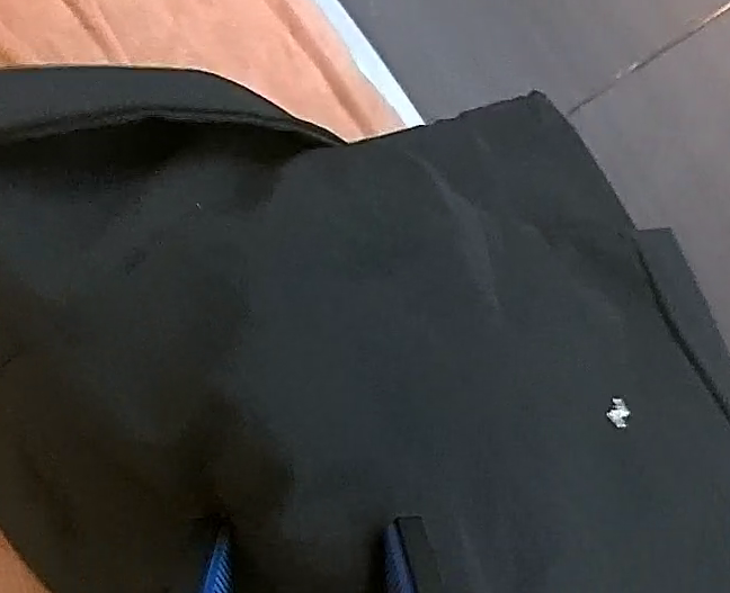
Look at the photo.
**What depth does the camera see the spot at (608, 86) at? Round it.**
Approx. 40 inches

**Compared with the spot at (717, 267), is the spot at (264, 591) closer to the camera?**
Yep

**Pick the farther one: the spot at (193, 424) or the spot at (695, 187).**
The spot at (695, 187)

